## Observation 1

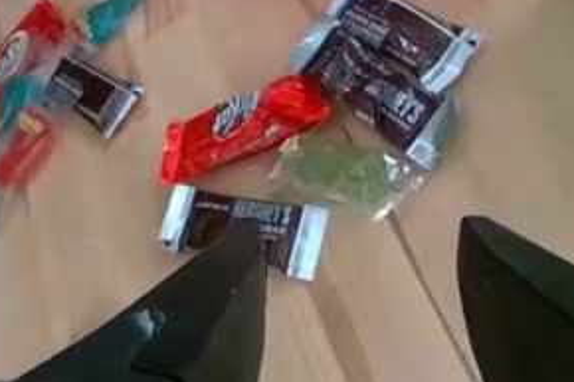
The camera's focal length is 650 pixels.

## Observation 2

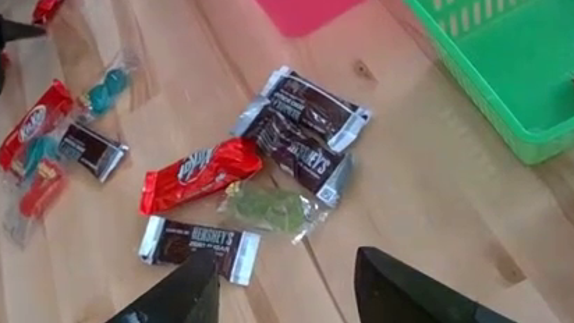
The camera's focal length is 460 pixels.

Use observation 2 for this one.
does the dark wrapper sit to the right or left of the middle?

left

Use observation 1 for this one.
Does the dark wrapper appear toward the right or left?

right

